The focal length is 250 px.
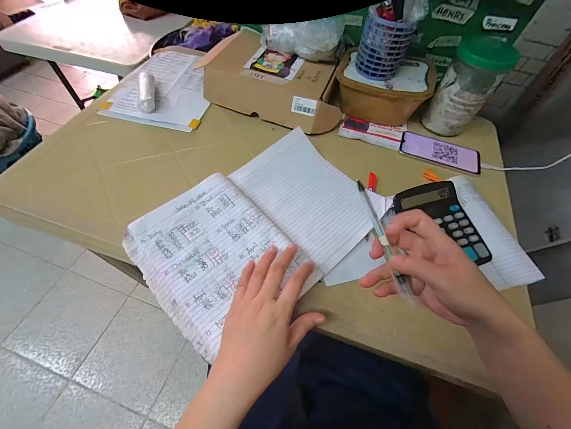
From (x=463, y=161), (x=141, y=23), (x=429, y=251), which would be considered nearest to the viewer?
(x=429, y=251)

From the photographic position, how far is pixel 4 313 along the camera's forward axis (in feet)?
3.091

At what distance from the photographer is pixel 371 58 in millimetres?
491

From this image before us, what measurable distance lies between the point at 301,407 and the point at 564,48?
1.712 m

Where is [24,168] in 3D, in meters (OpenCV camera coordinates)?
(-0.443, -0.078, 0.430)

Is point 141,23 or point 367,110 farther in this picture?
point 141,23

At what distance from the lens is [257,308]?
0.949ft

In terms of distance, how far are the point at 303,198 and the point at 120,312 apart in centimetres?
92.6

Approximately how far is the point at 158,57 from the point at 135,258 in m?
0.575

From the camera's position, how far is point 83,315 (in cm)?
94.7

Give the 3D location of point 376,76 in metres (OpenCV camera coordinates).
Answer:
(0.183, -0.276, 0.509)

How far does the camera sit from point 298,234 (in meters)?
0.419

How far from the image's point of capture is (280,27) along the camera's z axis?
0.545 meters

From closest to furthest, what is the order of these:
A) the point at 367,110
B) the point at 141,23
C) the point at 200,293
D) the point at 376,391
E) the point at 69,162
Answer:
1. the point at 200,293
2. the point at 376,391
3. the point at 69,162
4. the point at 367,110
5. the point at 141,23

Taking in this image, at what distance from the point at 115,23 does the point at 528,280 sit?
1703 mm

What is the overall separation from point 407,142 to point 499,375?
427 mm

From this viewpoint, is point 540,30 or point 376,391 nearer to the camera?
point 376,391

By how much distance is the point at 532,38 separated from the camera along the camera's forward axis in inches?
46.92

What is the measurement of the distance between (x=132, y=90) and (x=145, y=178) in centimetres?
27.5

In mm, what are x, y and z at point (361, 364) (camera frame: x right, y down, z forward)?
(131, 259, 437)

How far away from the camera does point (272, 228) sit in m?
0.398

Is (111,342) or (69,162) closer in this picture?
(69,162)

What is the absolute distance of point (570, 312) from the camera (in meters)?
0.850
